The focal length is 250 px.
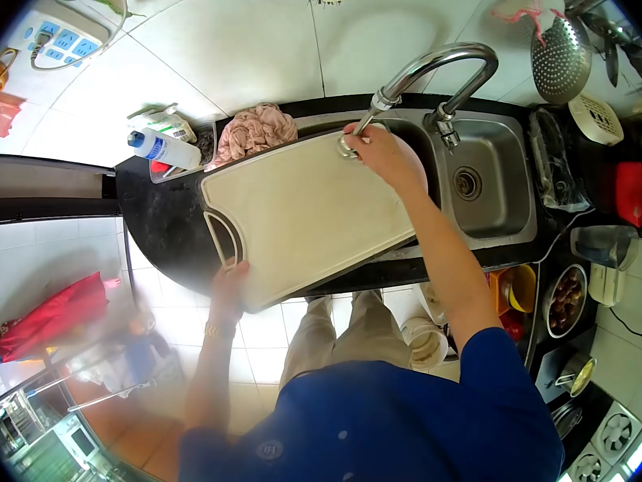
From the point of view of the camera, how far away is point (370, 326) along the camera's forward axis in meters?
0.657

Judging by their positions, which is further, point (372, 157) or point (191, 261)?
point (191, 261)

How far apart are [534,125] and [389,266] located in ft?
2.018

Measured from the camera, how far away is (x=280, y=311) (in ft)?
4.727

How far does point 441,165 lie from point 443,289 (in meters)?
0.345

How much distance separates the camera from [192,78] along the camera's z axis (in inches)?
14.21

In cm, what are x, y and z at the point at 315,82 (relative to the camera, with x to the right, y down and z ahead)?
(-1.3, -34.8, 46.2)

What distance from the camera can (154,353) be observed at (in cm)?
139.8

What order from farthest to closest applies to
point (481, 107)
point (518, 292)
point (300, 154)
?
point (518, 292)
point (481, 107)
point (300, 154)

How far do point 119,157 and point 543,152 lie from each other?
1.329m

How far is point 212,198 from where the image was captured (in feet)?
1.494

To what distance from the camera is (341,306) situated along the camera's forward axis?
4.394ft

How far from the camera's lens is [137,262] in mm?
1490

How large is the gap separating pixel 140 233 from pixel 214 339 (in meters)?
0.460

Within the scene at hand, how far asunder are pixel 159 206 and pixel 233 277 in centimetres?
37.5

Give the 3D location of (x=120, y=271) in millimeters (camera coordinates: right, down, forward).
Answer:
(-1602, 222, 1477)

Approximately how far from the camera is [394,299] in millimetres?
1454

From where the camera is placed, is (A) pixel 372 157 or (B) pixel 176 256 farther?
(B) pixel 176 256

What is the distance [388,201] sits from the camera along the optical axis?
1.693 feet

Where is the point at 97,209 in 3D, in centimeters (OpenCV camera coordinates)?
(-187.7, -28.5, 141.6)

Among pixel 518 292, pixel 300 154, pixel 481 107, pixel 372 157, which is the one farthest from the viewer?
pixel 518 292

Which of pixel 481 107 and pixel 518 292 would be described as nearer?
pixel 481 107

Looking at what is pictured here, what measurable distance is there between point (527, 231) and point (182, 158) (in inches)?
37.26
